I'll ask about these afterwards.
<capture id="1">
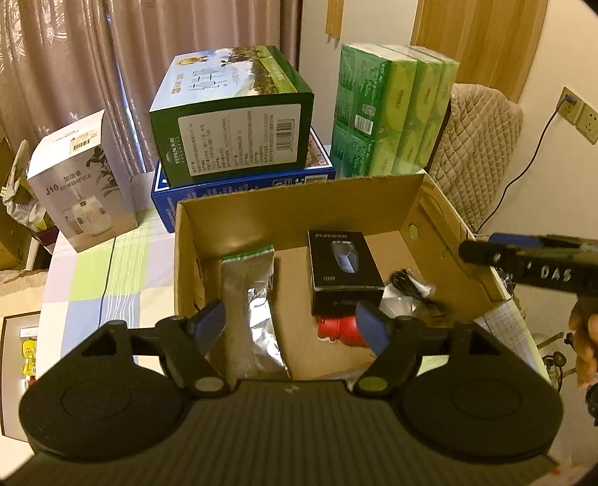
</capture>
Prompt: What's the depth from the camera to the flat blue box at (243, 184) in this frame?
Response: 38.4 cm.

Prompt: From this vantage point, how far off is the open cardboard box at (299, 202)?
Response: 34.4 cm.

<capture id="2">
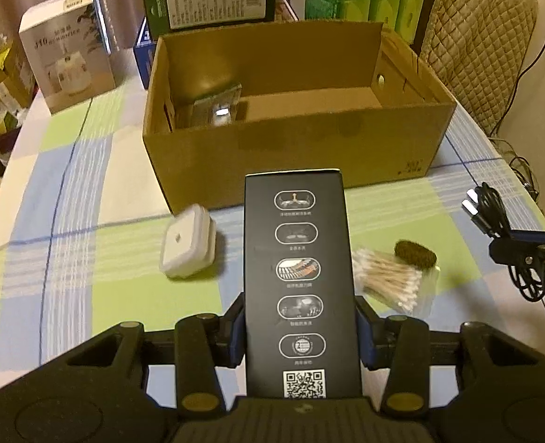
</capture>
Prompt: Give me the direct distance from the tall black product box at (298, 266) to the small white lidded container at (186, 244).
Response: 22.3 cm.

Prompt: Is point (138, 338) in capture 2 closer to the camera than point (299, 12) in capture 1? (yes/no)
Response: Yes.

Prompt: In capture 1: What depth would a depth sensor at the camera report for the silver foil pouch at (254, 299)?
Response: 30.9 cm.

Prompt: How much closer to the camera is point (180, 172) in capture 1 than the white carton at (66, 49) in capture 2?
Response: 9.7 cm.

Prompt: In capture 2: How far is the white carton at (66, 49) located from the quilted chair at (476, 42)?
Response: 91.5 cm.

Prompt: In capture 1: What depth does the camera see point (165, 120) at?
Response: 28.3 cm.

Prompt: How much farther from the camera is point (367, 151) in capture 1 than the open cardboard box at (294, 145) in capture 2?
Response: 6.8 cm.

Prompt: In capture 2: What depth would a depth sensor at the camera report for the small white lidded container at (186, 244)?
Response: 33.1 cm.

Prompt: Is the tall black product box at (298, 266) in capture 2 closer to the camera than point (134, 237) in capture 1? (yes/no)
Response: Yes.

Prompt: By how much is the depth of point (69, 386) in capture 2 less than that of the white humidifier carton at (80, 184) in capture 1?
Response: 25.1 cm.

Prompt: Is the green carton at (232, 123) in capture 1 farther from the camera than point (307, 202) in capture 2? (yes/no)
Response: Yes.

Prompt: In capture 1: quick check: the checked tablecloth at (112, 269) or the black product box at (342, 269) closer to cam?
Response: The black product box.

